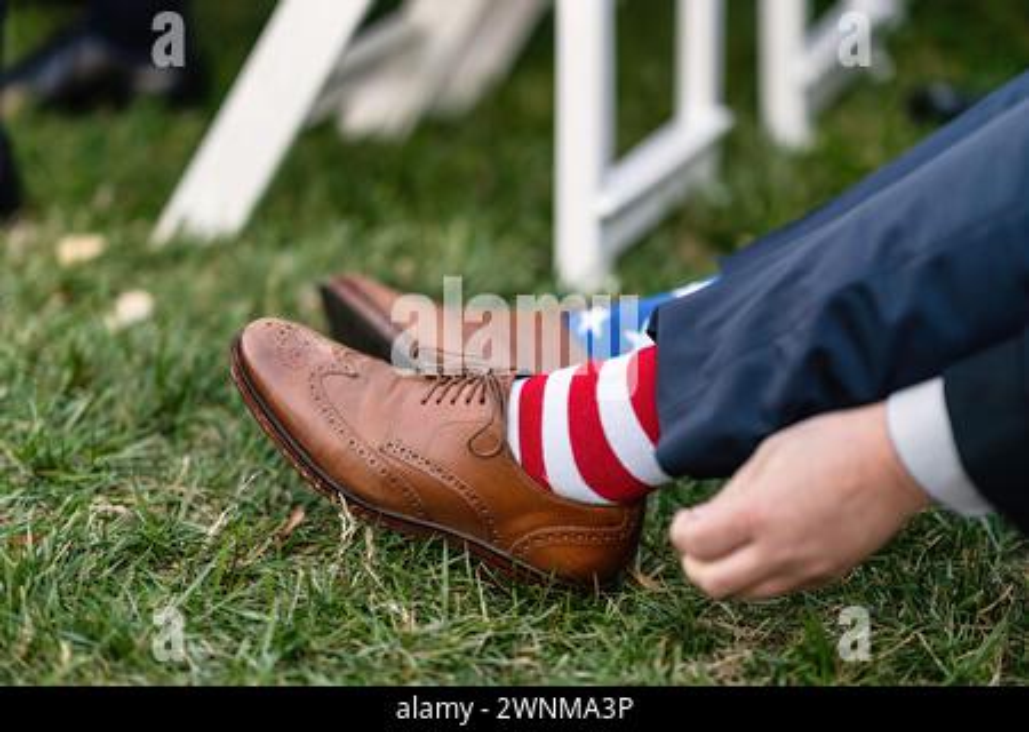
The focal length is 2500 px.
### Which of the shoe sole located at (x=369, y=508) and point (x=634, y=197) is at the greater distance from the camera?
point (x=634, y=197)

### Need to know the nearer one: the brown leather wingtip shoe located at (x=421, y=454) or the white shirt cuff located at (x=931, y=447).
the white shirt cuff

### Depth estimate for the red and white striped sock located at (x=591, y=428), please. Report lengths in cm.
~159.5 centimeters

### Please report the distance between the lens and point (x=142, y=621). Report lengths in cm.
~161.5 centimeters

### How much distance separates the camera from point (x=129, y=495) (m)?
~1.788 meters

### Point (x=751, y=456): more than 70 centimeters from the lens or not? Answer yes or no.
yes

